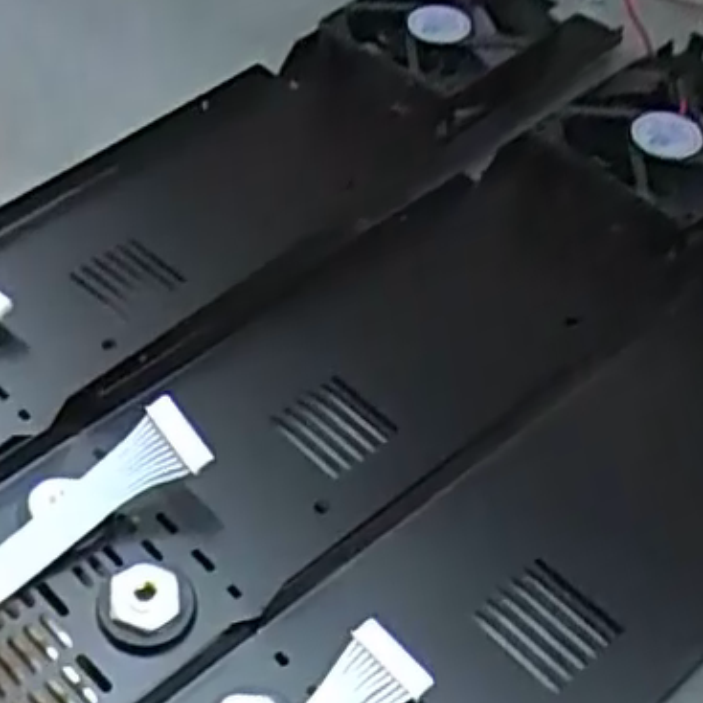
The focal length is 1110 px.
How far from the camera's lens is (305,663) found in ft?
1.080

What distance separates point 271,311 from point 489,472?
4.09 inches

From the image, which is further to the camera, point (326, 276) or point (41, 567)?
point (326, 276)

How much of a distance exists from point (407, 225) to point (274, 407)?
98 millimetres

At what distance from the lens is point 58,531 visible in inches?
13.57

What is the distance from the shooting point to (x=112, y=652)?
32.6 cm

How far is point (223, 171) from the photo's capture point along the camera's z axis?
472 mm

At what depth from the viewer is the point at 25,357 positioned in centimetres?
40.8

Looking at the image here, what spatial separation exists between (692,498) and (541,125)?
181mm

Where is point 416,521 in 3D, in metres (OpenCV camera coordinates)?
(0.021, 0.056, 0.364)

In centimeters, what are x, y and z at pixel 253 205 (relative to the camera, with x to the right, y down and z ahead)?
(-4.0, -5.8, 45.2)

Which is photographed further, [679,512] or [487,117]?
[487,117]

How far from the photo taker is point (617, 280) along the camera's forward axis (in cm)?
44.2

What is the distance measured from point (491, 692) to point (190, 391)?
5.87 inches

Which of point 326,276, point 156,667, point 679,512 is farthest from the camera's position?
point 326,276

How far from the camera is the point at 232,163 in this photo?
47.5 cm

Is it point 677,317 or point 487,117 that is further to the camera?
point 487,117

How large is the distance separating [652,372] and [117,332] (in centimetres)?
19.7

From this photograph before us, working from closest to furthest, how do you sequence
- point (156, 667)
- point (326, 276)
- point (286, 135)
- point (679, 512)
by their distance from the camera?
point (156, 667)
point (679, 512)
point (326, 276)
point (286, 135)

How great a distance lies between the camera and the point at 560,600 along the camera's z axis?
1.150ft

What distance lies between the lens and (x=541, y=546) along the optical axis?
1.193ft

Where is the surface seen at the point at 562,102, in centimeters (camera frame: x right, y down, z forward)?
(8.8, -10.4, 49.3)
